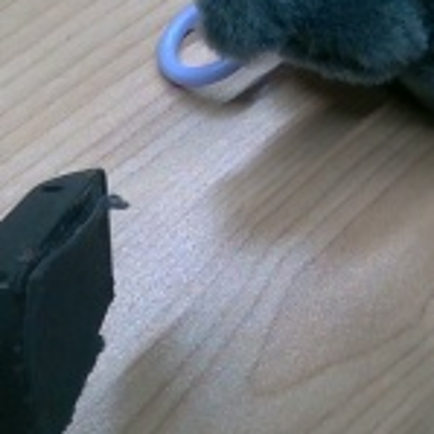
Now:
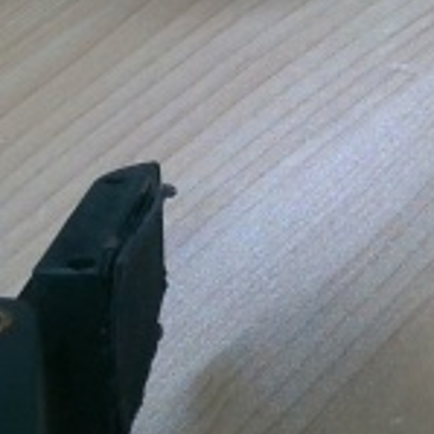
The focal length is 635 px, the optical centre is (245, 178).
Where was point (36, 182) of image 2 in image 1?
[67, 46]
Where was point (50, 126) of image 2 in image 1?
[79, 1]
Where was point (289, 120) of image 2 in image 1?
hidden
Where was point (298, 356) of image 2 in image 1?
[322, 188]
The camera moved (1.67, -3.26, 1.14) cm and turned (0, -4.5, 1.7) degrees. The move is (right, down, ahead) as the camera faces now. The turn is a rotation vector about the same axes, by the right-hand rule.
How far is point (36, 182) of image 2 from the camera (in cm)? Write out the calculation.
Same point in image 1: (67, 46)
Lens distortion: small
Corrected for the turn = (67, 46) rotated by (0, 4.5, -1.7) degrees = (116, 53)
Shift in y = 53 - 182 = -129 px
Pixels from centre = 53 - 178 = -125 px
Depth = (focal length · move down - pixels from centre · move ahead) / shift = (635 · (-3.26) - (-125) · 1.14) / (-129) = (-2070.1 - (-142.5)) / (-129) = -1927.6 / (-129) = 14.9 cm
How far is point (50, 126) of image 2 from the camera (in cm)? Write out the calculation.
Same point in image 1: (79, 1)
Lens distortion: small
Corrected for the turn = (79, 1) rotated by (0, 4.5, -1.7) degrees = (126, 8)
Shift in y = 8 - 126 = -118 px
Pixels from centre = 8 - 178 = -170 px
Depth = (focal length · move down - pixels from centre · move ahead) / shift = (635 · (-3.26) - (-170) · 1.14) / (-118) = (-2070.1 - (-193.8)) / (-118) = -1876.3 / (-118) = 15.9 cm
